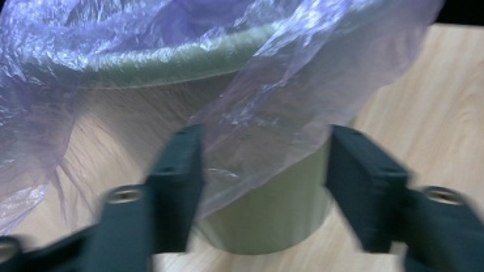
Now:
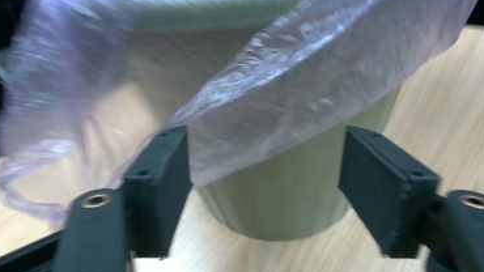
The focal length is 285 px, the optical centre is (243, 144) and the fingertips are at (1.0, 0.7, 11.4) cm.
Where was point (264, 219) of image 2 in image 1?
[243, 235]
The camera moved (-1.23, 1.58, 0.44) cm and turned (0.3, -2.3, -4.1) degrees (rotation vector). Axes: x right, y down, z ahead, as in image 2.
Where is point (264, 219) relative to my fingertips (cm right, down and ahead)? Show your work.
Same point in image 1: (243, 235)
Lens distortion: small
With the camera's turn undone = (243, 235) rotated by (-0.3, 2.3, 4.1) degrees = (248, 237)
Parallax in y = 237 - 219 = 18 px
Pixels from centre = 237 - 144 = 93 px
Depth = (focal length * move down - pixels from centre * move ahead) / parallax = (285 * 1.58 - 93 * 0.44) / 18 = (450.3 - 40.92) / 18 = 409.38 / 18 = 22.7 cm
Right of the camera = (x - centre x) * depth / focal length = (264 - 243) * 22.7 / 285 = 1.7 cm
Down from the camera = (y - centre y) * depth / focal length = (219 - 144) * 22.7 / 285 = 6.0 cm
From the fingertips = (right, down, depth) - fingertips = (1.7, 6.0, 22.7) - (1.0, 0.7, 11.4) = (0.7, 5.3, 11.3) cm
Between the fingers? no
